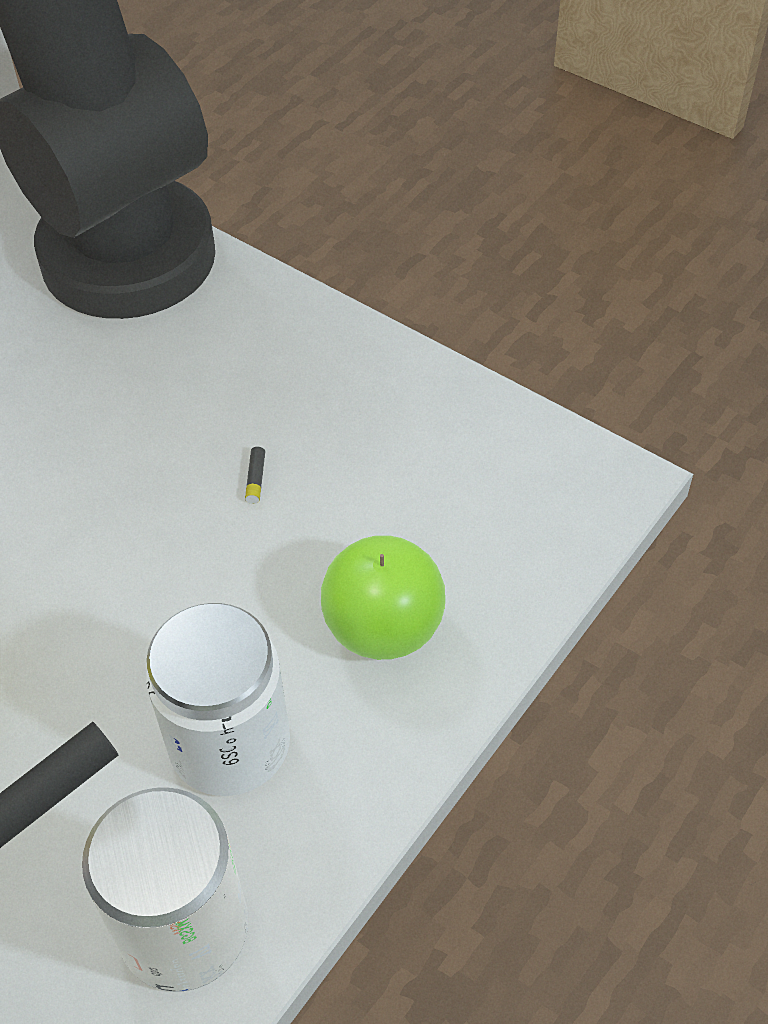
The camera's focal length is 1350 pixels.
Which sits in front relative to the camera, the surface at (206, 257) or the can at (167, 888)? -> the can at (167, 888)
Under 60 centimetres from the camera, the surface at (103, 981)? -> no
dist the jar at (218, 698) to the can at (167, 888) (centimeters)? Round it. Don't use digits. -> eleven centimetres
